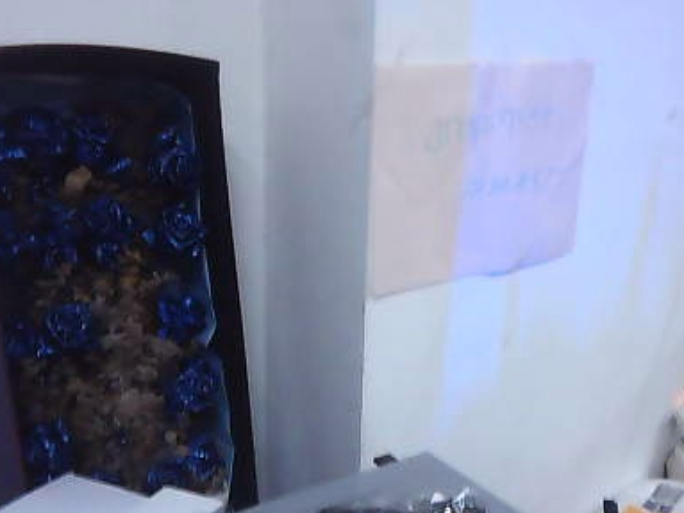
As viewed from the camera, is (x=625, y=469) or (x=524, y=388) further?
(x=625, y=469)

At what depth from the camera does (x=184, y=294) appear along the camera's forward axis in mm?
756

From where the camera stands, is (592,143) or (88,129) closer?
(88,129)

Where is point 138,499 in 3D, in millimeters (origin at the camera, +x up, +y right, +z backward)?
(-184, -154, -608)

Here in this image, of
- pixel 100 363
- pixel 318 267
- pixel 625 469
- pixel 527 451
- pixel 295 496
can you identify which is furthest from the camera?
pixel 625 469

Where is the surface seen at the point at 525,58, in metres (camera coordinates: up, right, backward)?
(0.193, 0.180, -0.806)

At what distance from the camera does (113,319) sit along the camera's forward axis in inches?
28.32

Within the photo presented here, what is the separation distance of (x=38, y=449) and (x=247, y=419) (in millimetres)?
184

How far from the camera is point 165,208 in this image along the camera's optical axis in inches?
28.99

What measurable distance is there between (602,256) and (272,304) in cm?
39.1

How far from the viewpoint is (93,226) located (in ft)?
2.335

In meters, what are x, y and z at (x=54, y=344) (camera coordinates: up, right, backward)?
(-0.074, -0.240, -0.682)

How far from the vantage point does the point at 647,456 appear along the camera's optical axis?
3.677 ft

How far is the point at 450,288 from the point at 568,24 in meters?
0.289

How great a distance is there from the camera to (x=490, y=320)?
0.862 m

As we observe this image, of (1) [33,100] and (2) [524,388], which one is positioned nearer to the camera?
(1) [33,100]

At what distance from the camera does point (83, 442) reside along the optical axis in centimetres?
68.9

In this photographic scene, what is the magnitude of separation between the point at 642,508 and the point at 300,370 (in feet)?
1.684

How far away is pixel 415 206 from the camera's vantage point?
767 mm

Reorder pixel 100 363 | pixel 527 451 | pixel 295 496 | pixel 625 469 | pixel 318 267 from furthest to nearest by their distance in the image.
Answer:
pixel 625 469 > pixel 527 451 > pixel 318 267 > pixel 100 363 > pixel 295 496

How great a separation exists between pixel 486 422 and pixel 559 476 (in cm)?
18.5

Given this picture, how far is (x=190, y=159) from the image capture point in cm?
73.1

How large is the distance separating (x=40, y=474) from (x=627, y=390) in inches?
29.08
